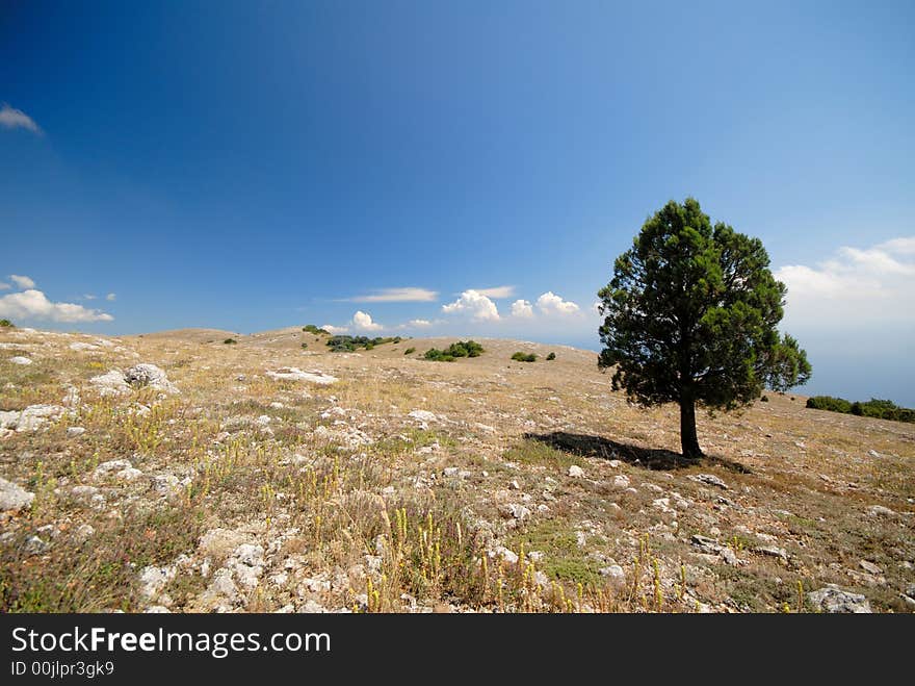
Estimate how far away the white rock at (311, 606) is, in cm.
391.4
